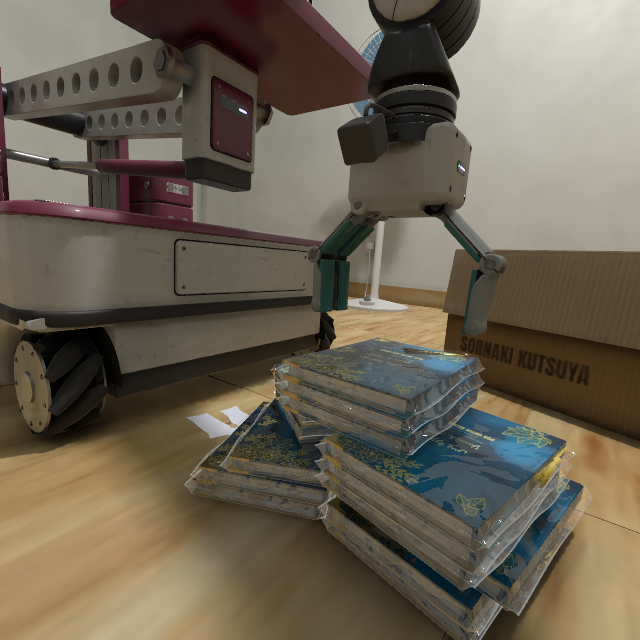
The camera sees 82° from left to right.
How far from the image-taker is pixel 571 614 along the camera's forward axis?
0.730 ft

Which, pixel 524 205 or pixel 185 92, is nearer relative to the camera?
pixel 185 92

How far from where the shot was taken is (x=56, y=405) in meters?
0.35

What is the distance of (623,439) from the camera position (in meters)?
0.47

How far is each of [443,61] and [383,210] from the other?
0.10 metres

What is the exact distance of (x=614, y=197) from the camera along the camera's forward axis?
1.43 metres

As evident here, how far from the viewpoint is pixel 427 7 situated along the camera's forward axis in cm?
24.4

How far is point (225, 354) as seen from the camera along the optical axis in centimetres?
52.7

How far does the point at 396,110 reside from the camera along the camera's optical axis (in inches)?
10.31

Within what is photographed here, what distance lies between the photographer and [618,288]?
0.47 metres

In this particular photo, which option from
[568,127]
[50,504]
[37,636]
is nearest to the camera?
[37,636]

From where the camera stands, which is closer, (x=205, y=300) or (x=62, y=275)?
(x=62, y=275)

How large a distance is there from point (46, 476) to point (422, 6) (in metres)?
0.47

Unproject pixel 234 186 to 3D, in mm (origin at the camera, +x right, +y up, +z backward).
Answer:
(-129, 201, -549)

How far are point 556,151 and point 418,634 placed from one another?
1.85m

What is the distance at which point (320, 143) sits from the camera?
2192 mm

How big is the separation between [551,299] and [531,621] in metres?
0.44

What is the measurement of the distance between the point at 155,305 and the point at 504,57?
1.93m

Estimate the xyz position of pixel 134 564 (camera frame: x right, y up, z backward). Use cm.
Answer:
(-12.0, -15.9, -23.6)

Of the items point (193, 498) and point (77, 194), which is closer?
point (193, 498)

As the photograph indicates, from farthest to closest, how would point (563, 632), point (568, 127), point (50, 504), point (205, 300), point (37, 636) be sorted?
point (568, 127)
point (205, 300)
point (50, 504)
point (563, 632)
point (37, 636)

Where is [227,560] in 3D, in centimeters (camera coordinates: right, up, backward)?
(-6.2, -16.1, -24.4)

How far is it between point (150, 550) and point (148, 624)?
5.4cm
